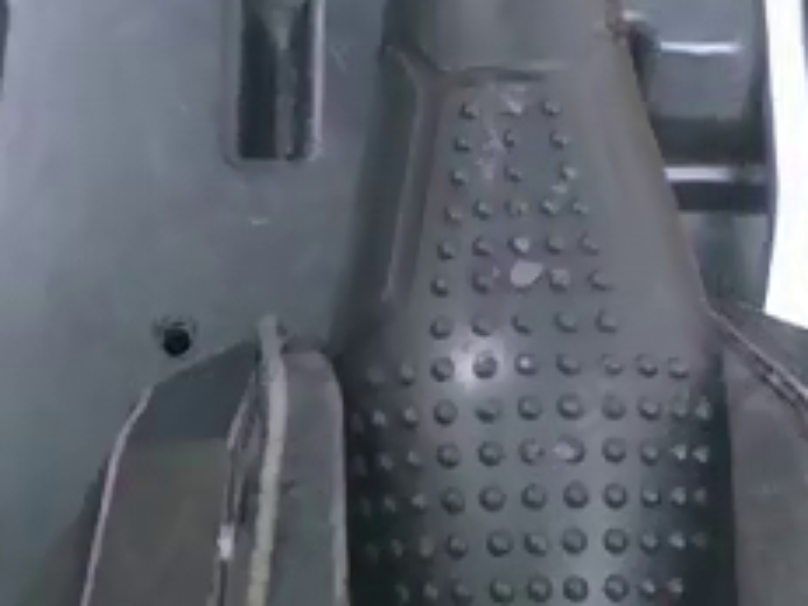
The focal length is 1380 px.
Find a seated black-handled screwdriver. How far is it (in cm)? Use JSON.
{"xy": [540, 485], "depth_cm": 7.8}
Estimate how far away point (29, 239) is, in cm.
12.9
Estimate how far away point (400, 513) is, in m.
0.08
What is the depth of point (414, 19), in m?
0.09
